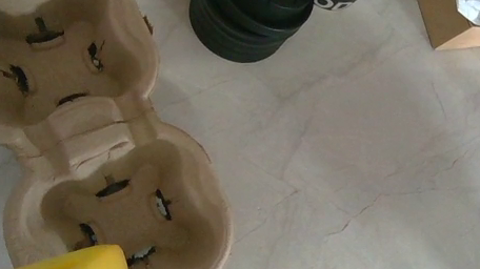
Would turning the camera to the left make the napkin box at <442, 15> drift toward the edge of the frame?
Yes
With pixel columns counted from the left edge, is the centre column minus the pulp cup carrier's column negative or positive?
Positive
